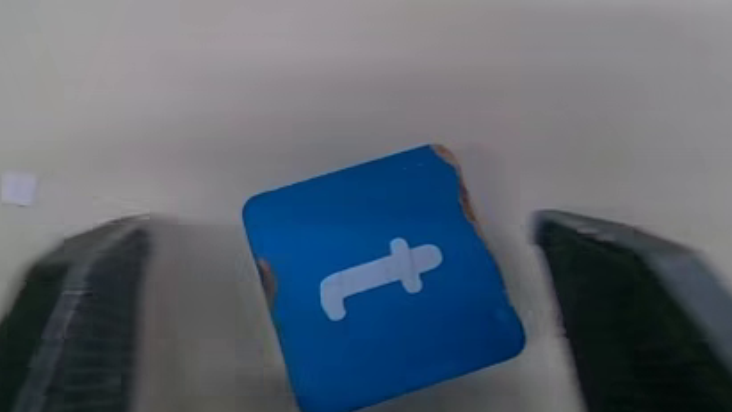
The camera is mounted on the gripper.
width of the blue block located at (389,302): 2.9 cm
range to the blue block located at (389,302): 9.1 cm
